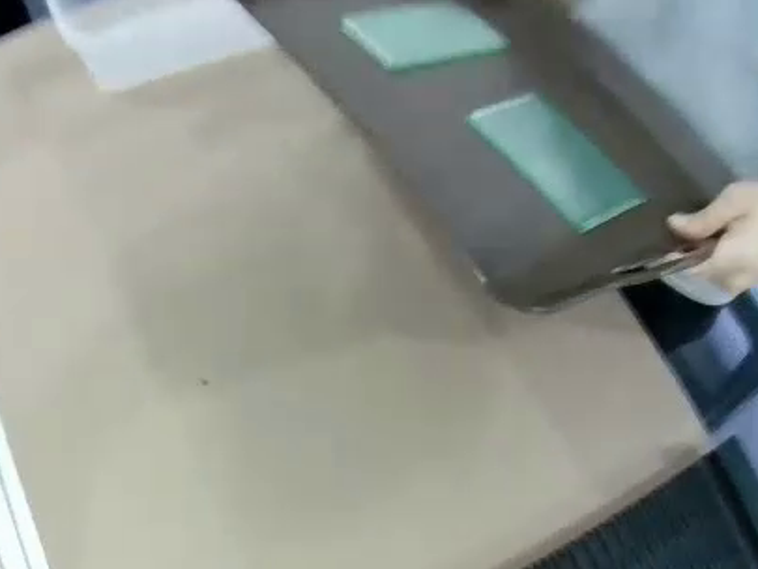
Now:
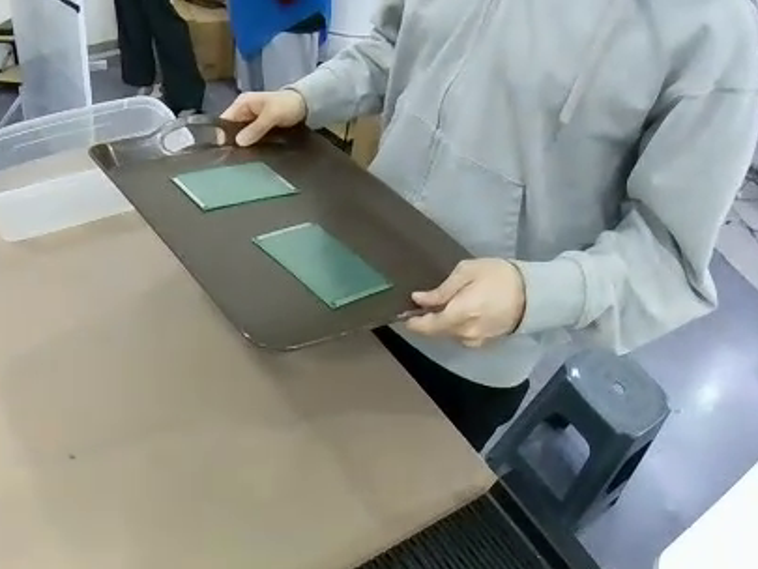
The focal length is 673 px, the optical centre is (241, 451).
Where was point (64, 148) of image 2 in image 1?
out of view
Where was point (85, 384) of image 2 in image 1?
[217, 281]
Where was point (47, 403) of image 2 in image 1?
[170, 307]
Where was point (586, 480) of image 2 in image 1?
[739, 377]
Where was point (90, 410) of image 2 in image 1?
[225, 318]
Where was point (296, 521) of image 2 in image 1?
[481, 478]
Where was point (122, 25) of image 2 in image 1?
out of view
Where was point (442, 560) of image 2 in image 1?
[644, 543]
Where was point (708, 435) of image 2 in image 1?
out of view
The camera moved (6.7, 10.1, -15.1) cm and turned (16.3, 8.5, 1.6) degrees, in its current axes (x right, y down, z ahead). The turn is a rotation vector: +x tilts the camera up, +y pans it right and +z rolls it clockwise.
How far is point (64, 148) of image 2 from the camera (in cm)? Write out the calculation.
In image 1: out of view, so can't triangulate
Depth ≈ 101.4 cm
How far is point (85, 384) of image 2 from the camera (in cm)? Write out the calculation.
In image 1: (217, 281)
Lens distortion: small
Corrected for the turn = (217, 281) rotated by (-16.3, -8.5, -1.6) degrees = (115, 477)
Disparity in y = 477 − 384 = 93 px
Pixels from centre = 477 − 451 = 26 px
Depth = (focal length × move down − pixels from centre × move ahead) ÷ disparity = (673 × 10.1 − 26 × (-15.1)) ÷ 93 = (6797.3 − (-392.6)) ÷ 93 = 7189.9 ÷ 93 = 77.3 cm
